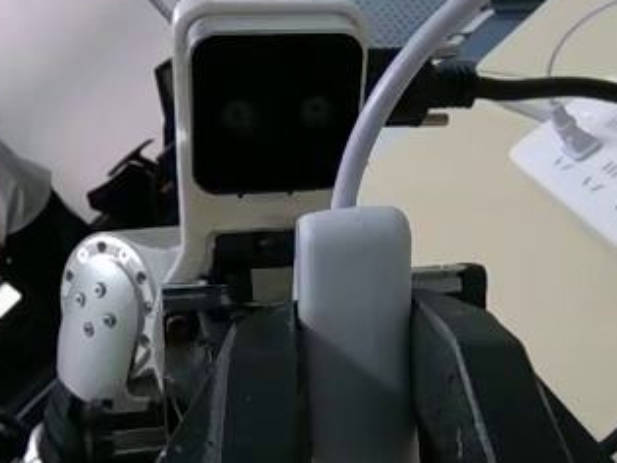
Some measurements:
Please report the distance between the lens and the spot at (518, 430). Give it in mm. Number only.
=> 68
depth of the spot at (570, 206)
Give it in mm. Number only.
=> 449
The switch at (363, 428) and the spot at (555, 424): which one is nearer to the camera?
=> spot at (555, 424)
Is the spot at (187, 344) or is the spot at (110, 358) the farther one from the camera?
=> spot at (110, 358)
Depth-wise, which is further back, the spot at (420, 324) or the spot at (189, 224)?
=> spot at (189, 224)
